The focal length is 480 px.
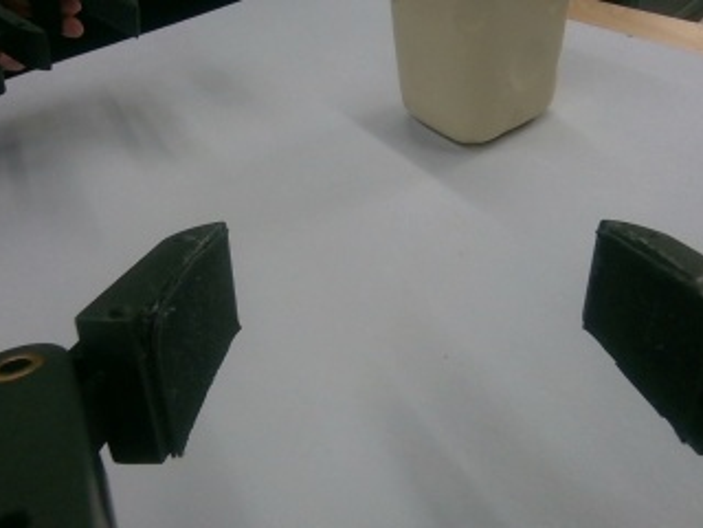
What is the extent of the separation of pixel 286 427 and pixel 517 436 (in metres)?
0.086

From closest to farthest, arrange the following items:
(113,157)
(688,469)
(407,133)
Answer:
(688,469) < (407,133) < (113,157)

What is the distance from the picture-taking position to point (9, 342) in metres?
0.245

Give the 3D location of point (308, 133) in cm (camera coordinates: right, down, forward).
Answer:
(-3.0, -9.3, 34.0)

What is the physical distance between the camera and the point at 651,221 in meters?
0.227

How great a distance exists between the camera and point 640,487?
14.7 cm

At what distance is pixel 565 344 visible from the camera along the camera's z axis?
18.8 centimetres

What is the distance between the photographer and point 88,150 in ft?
1.222

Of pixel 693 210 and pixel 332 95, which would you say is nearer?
pixel 693 210

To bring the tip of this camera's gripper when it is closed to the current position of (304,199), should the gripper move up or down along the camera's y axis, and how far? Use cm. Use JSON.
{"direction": "up", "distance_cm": 4.5}

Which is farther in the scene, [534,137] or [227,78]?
[227,78]

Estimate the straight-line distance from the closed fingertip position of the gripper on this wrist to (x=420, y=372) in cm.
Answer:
8.9

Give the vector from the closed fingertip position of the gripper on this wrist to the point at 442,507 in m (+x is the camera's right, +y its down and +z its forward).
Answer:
(0.015, 0.073, 0.043)

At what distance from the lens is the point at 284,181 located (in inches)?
11.92

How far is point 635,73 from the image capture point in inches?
12.90

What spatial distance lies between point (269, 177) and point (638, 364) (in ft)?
0.848

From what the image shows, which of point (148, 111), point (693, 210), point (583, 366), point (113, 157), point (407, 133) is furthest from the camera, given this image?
point (148, 111)

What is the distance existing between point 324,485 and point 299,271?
108mm

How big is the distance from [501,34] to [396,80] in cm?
14.5

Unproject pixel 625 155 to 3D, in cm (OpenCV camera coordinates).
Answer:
(15.8, -6.3, 26.7)

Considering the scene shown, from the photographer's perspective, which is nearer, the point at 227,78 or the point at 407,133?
the point at 407,133

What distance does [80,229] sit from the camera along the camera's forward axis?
303mm

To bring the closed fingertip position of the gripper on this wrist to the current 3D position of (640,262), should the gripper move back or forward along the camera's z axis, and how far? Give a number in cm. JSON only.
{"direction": "back", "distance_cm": 2.9}

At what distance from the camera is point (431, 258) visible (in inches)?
9.26

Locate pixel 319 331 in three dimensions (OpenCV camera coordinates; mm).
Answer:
(-14, 30, 215)

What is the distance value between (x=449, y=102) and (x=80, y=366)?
253 mm

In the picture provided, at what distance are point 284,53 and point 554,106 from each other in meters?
0.255
